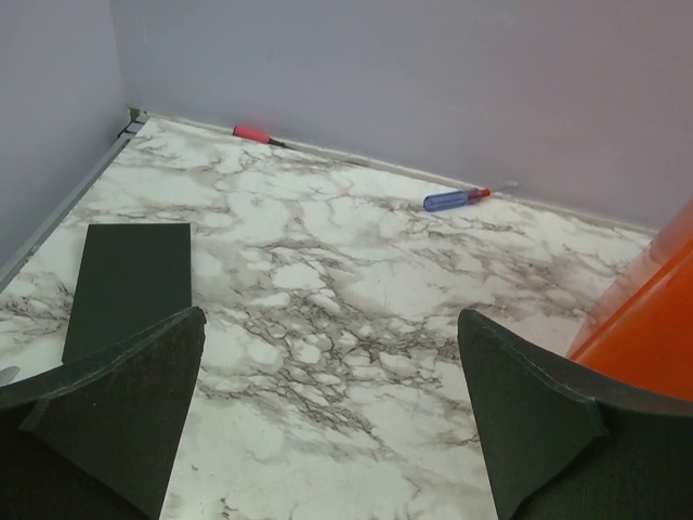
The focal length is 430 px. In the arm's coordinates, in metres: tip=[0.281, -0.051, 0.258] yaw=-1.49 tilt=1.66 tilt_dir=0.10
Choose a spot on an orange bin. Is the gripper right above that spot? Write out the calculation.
Orange bin: at (633, 338)
Spot straight below the gripper: (267, 514)
Gap right in the picture ≈ 0.287 m
Gap up in the picture ≈ 0.119 m
Picture right, in the arm's axes = (cos(yaw), sin(yaw)) = (cos(-1.49), sin(-1.49)) = (0.081, -0.997)
Picture up, in the arm's axes = (-sin(yaw), cos(yaw)) = (0.997, 0.081)
Move = gap right × picture right + gap up × picture up = 0.287 × (0.081, -0.997) + 0.119 × (0.997, 0.081) = (0.142, -0.276) m
New position = tip + move = (0.281, -0.051) + (0.142, -0.276) = (0.423, -0.327) m
Length of the move = √(0.142² + (-0.276)²) = 0.310 m
Lined up (within 0.02 m)? 0.310 ≥ 0.02, so no
